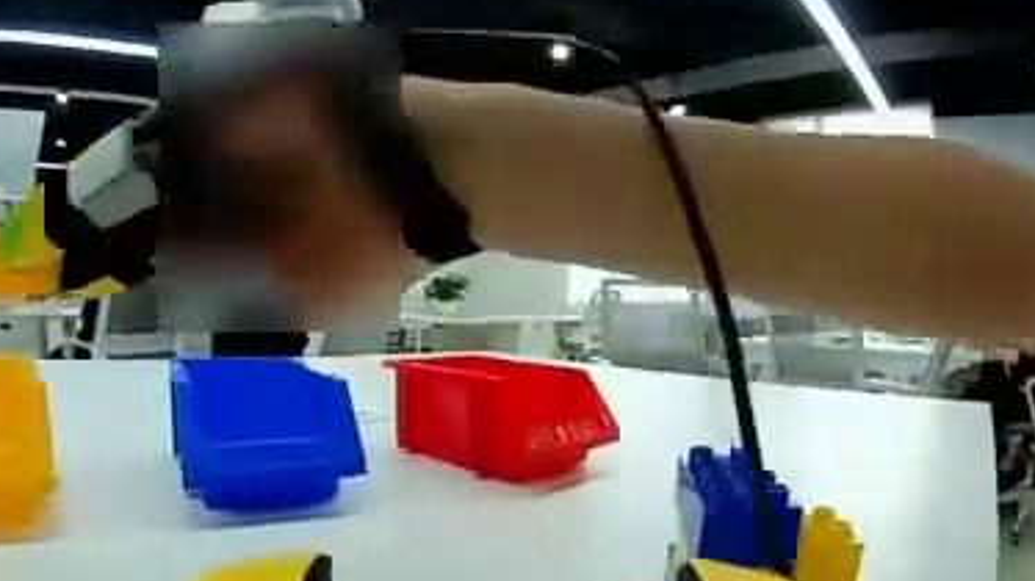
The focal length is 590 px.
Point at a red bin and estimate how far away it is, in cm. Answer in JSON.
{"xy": [518, 421], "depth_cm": 40.4}
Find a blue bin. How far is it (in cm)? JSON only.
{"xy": [236, 427], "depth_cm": 43.5}
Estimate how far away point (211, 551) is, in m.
0.26
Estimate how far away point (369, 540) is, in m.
0.30
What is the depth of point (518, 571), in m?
0.27
